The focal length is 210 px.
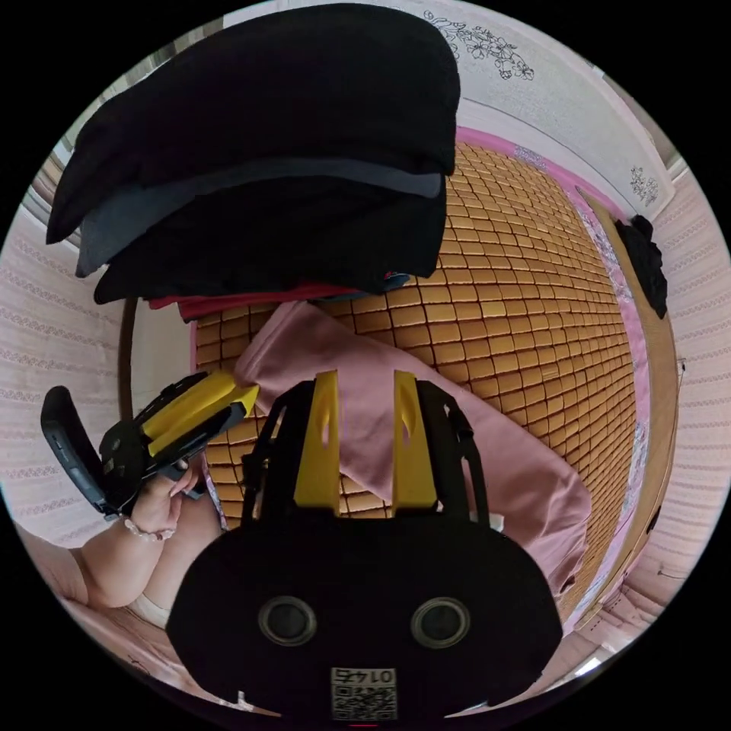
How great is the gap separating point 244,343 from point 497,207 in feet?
1.518

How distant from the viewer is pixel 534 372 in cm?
24.2

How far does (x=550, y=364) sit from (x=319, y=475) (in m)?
0.340

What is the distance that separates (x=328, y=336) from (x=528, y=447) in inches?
11.36

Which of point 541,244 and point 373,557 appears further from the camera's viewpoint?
point 541,244

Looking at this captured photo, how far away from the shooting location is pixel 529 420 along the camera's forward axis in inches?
9.21

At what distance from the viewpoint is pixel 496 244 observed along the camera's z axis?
26.1 cm

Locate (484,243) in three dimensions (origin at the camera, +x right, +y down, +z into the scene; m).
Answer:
(0.178, -0.197, 0.262)

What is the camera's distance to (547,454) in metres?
0.223

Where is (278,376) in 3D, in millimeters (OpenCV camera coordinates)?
(-95, 3, 216)

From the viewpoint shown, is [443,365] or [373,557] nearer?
[373,557]

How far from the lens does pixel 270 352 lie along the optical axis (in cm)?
21.9

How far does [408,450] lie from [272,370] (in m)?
0.187

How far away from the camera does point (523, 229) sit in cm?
27.0

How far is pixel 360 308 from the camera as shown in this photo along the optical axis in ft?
0.771

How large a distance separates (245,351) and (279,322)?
5.0 centimetres

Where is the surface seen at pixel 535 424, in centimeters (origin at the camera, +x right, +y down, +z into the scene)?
(23.0, 7.0, 23.4)

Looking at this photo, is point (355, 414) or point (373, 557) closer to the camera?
point (373, 557)

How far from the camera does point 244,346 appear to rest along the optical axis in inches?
8.88

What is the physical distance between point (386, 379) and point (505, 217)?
0.366 metres

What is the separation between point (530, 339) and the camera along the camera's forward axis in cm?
24.6
